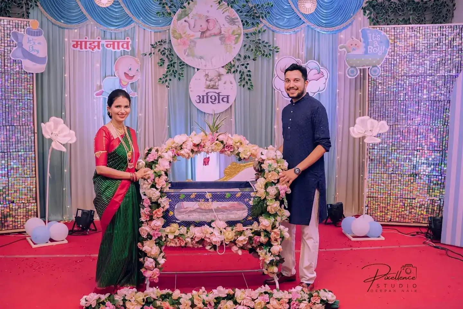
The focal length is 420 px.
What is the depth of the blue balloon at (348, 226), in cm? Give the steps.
Endpoints: (348, 216), (348, 234)
Actual size ≈ 20.2 cm
Apparent size = 234 - 216 = 18 px
Distance from the camera = focal length · actual size / apparent size = 420 · 20.2 / 18 = 471.3 cm
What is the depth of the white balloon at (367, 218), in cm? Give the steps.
Endpoints: (360, 215), (374, 220)
Actual size ≈ 16.5 cm
Apparent size = √((374 - 360)² + (220 - 215)²) = 15 px
Distance from the camera = focal length · actual size / apparent size = 420 · 16.5 / 15 = 462.0 cm
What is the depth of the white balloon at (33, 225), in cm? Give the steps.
Endpoints: (25, 231), (42, 220)
Actual size ≈ 22.5 cm
Apparent size = √((42 - 25)² + (231 - 220)²) = 20 px
Distance from the camera = focal length · actual size / apparent size = 420 · 22.5 / 20 = 472.5 cm
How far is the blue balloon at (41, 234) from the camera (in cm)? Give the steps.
Endpoints: (30, 234), (50, 234)
Actual size ≈ 20.5 cm
Apparent size = 50 - 30 = 20 px
Distance from the camera = focal length · actual size / apparent size = 420 · 20.5 / 20 = 430.5 cm
